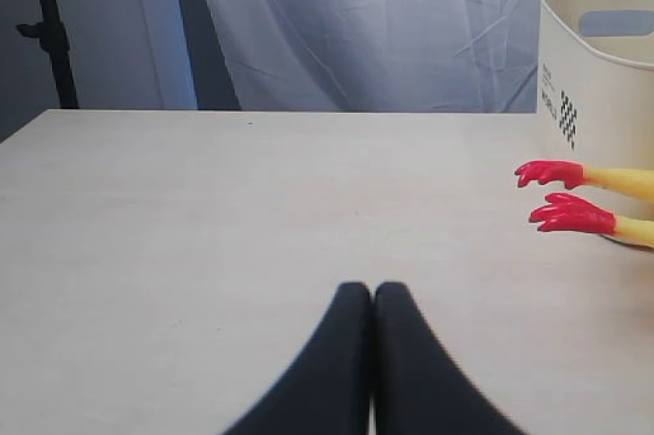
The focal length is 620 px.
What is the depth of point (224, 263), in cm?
46.0
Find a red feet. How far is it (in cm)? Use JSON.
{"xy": [568, 212], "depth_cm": 35.3}
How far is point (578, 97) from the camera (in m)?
0.460
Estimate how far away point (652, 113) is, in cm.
40.9
